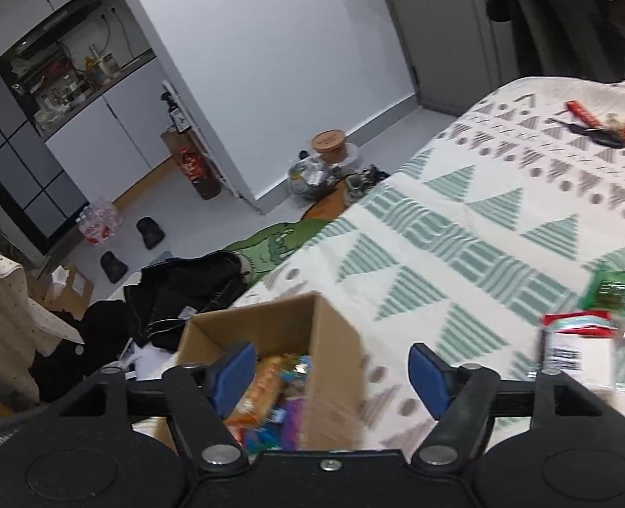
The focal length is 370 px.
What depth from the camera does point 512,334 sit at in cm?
29.6

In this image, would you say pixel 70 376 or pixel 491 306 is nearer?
pixel 491 306

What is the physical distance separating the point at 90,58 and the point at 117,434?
2959mm

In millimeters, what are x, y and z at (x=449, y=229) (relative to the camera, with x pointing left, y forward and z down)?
(-161, 417, -29)

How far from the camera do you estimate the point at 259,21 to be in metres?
1.133

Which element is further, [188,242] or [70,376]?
[188,242]

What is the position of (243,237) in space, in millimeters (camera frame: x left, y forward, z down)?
(270, 1438, -63)

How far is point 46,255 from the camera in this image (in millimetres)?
2487

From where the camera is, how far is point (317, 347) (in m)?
0.265

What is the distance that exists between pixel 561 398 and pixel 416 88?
5.830 feet

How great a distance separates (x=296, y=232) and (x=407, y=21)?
103.3 cm

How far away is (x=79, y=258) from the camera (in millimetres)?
2092

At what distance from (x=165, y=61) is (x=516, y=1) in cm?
112.5

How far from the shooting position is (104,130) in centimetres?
203.0

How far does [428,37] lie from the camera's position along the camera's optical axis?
130.2 centimetres

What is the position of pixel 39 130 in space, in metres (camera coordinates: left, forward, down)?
(1.941, 1.976, -0.871)

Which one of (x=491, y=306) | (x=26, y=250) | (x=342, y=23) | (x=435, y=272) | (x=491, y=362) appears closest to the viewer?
(x=491, y=362)

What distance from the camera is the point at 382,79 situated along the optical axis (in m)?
1.491

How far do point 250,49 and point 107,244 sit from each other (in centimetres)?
147.1

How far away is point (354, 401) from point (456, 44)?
4.666ft

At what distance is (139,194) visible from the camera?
2.306 metres

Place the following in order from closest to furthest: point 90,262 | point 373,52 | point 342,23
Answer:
1. point 342,23
2. point 373,52
3. point 90,262

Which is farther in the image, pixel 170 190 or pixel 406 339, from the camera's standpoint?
pixel 170 190
